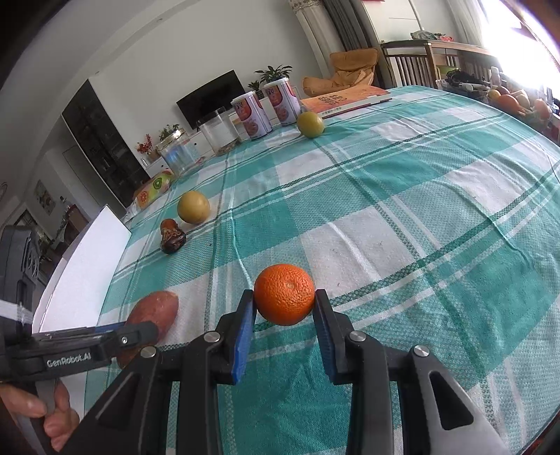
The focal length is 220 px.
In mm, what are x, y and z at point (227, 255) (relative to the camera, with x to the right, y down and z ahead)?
(-59, 16, 222)

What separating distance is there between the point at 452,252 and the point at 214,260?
0.23m

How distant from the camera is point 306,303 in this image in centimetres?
10.6

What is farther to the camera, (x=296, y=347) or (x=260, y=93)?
(x=260, y=93)

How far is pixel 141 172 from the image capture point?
259.4 cm

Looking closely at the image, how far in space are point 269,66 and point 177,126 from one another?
4.823 feet

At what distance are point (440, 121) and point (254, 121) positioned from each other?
407mm

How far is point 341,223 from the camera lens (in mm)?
192

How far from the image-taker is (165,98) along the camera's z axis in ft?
6.95

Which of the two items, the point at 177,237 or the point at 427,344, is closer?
the point at 427,344

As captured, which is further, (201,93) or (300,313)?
(201,93)

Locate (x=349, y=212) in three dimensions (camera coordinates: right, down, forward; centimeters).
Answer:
(6.3, -2.7, 19.8)

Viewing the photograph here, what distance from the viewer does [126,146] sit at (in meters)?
2.28

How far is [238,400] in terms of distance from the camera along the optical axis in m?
0.11

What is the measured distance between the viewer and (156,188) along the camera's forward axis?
50.7 centimetres

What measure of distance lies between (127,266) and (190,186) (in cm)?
22.9

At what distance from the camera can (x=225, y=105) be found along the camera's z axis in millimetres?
2347
